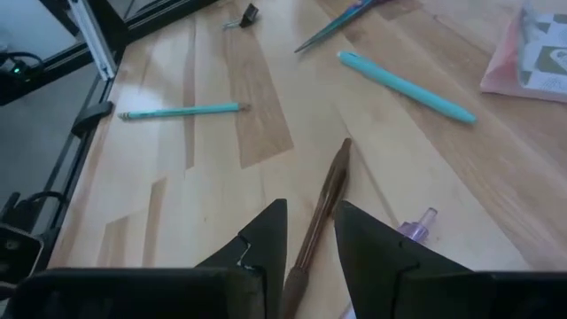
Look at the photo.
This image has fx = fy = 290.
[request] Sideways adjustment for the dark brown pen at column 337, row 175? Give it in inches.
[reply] right by 1
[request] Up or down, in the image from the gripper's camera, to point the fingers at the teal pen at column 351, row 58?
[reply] up
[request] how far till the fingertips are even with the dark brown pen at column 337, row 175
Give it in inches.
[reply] 3
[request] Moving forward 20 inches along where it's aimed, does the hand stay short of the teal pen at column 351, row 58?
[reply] No.
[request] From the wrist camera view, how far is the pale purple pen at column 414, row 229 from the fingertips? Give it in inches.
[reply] 3
